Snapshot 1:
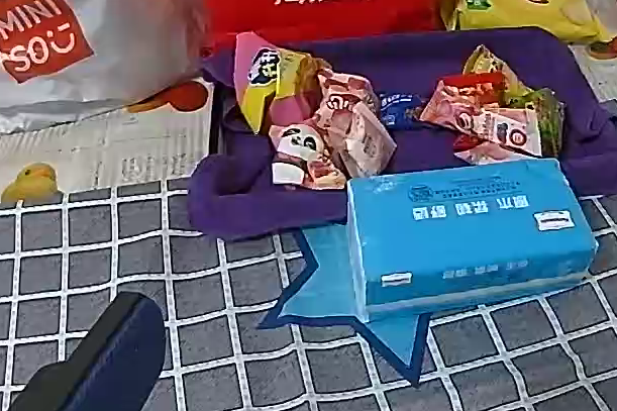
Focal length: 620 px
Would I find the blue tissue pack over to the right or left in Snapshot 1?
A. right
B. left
A

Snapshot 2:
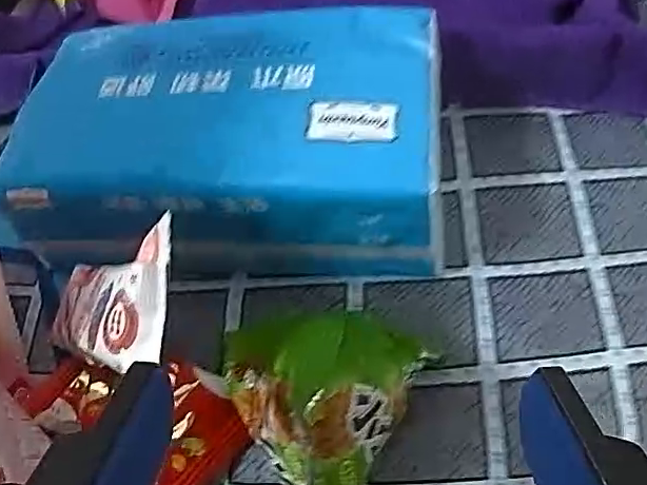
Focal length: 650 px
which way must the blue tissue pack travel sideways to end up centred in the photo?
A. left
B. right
B

